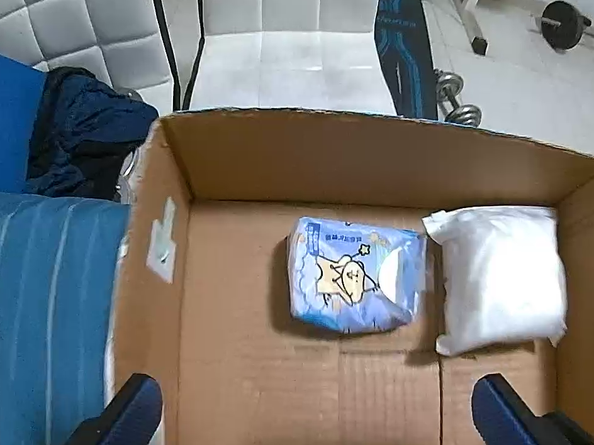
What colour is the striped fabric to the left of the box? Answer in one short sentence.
The striped fabric is blue.
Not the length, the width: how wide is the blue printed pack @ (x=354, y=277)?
~9 centimetres
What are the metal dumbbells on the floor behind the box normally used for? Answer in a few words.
Strength training exercise
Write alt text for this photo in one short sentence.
A cardboard box seen from above holds a blue pack with a cartoon on it and a plain white package.
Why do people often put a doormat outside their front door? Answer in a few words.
To wipe dirt off shoes
